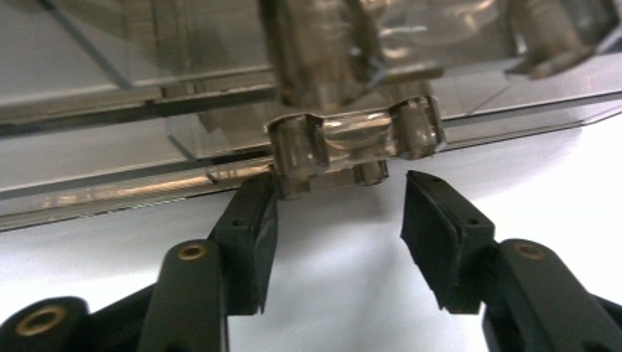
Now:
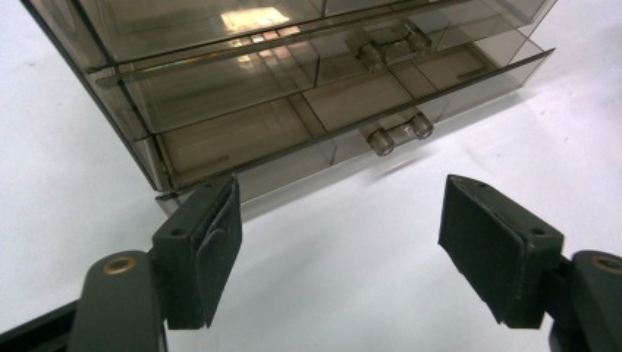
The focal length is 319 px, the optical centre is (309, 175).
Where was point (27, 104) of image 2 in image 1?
out of view
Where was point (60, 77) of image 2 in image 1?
out of view
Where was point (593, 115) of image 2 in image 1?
out of view
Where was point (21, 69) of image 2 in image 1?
out of view
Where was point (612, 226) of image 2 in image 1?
out of view
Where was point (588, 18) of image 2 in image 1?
out of view
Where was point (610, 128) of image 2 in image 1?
out of view
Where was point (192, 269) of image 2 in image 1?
on the gripper
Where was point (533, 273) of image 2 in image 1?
on the gripper
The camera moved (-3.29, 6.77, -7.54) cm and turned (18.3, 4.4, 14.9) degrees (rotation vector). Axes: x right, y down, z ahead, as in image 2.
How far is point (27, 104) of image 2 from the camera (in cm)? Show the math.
In image 1: out of view, so can't triangulate
Depth ~ 17.0 cm
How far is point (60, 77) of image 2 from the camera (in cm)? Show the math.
In image 1: out of view, so can't triangulate
Depth ~ 18.3 cm
